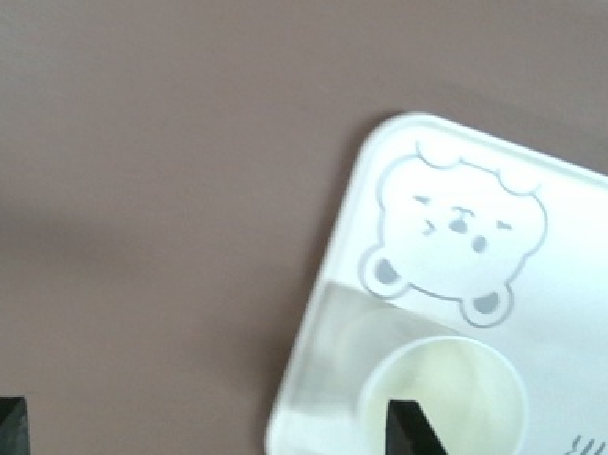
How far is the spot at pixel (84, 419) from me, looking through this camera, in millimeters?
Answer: 326
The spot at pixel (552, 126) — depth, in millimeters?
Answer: 356
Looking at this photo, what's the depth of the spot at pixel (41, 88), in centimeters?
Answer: 30.1
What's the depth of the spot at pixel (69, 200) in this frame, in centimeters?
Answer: 31.0
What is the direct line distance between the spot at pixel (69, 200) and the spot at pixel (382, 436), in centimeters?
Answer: 20.6
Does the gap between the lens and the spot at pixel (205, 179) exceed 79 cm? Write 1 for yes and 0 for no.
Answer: 0
